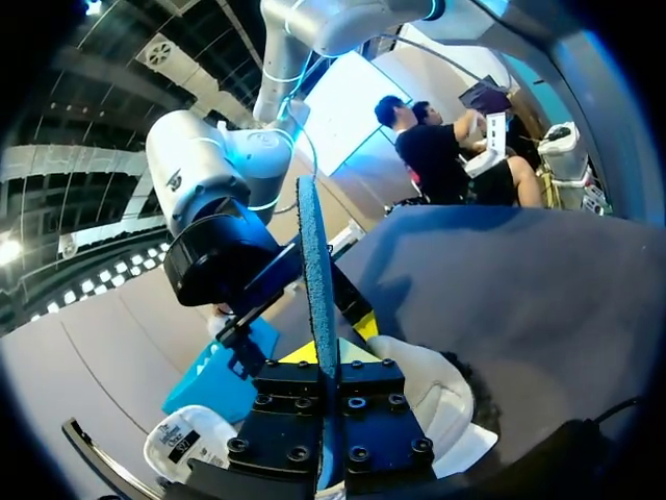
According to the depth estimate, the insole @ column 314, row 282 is 8.4 centimetres from the camera.
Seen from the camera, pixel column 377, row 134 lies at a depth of 174.2 centimetres.
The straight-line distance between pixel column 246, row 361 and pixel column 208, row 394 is 31.0 centimetres.
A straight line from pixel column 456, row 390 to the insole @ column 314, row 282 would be 9.8 centimetres long.
